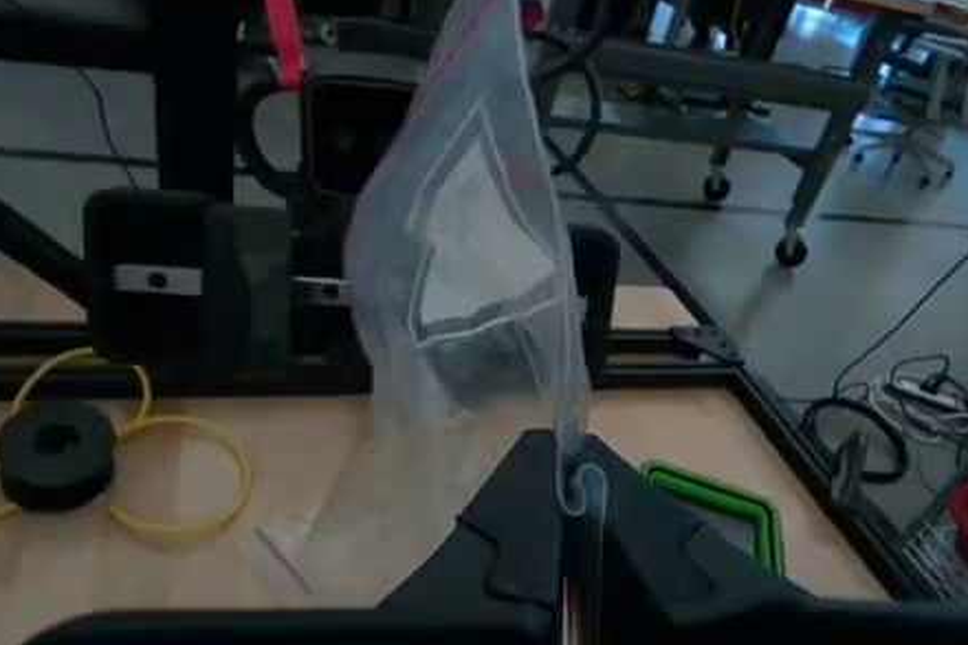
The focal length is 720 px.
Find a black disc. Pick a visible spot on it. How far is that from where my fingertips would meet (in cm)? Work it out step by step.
Where the fingertips would meet: at (553, 465), depth: about 10.9 cm
Black disc: at (56, 436), depth: about 46.5 cm
Ahead = object depth - fingertip depth = 46.5 - 10.9 = 35.6 cm
Right of the fingertips: about -29.1 cm
Down from the fingertips: about 4.3 cm
Total distance = sqrt(ahead^2 + right^2 + down^2) = sqrt(35.6^2 + (-29.1)^2 + 4.3^2) = 46.2 cm
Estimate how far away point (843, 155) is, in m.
4.419
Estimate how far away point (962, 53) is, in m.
4.493
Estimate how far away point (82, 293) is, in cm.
48.9
